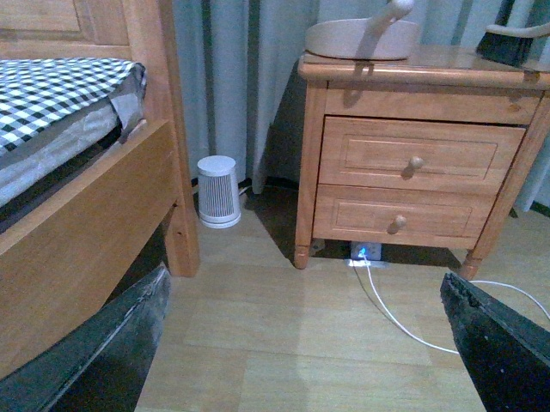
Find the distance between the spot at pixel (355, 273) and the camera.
888 mm

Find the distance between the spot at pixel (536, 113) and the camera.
632 mm

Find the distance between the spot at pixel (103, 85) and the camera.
456 mm

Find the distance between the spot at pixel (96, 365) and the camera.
69 mm

